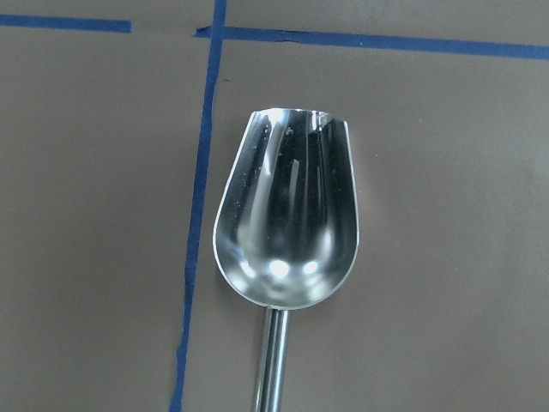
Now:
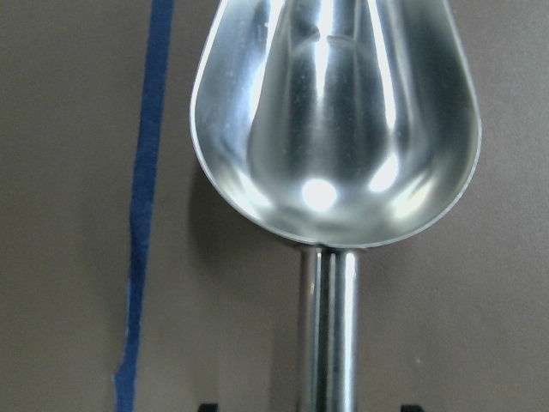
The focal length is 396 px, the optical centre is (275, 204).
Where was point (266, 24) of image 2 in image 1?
[259, 168]
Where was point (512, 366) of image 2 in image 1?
[391, 366]
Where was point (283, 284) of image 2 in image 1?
[265, 311]
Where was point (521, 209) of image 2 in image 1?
[406, 278]
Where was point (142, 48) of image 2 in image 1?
[193, 174]
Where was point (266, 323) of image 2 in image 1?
[254, 331]
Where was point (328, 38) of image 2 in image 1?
[295, 176]
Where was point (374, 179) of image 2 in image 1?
[311, 264]
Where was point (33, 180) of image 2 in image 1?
[135, 247]
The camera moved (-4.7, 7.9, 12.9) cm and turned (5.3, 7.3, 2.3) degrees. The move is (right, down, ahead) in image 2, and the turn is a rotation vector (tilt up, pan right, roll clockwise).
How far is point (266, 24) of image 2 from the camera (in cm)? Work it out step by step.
Same point in image 1: (259, 168)
Lens distortion: small
Corrected for the turn = (259, 168) rotated by (-5.3, -7.3, -2.3) degrees = (207, 206)
Shift in y = 206 - 24 = 182 px
Pixels from centre = 206 - 204 = 2 px
Depth = (focal length × move down - pixels from centre × move ahead) / shift = (396 × 7.9 - 2 × 12.9) / 182 = (3128.4 - 25.8) / 182 = 3102.6 / 182 = 17.0 cm
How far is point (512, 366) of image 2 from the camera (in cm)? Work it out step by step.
Same point in image 1: (391, 366)
Lens distortion: small
Corrected for the turn = (391, 366) rotated by (-5.3, -7.3, -2.3) degrees = (349, 401)
Shift in x = 349 - 512 = -163 px
Pixels from centre = 349 - 275 = 74 px
Depth = (focal length × move right - pixels from centre × move ahead) / shift = (396 × (-4.7) - 74 × 12.9) / (-163) = (-1861.2 - 954.6) / (-163) = -2815.8 / (-163) = 17.3 cm
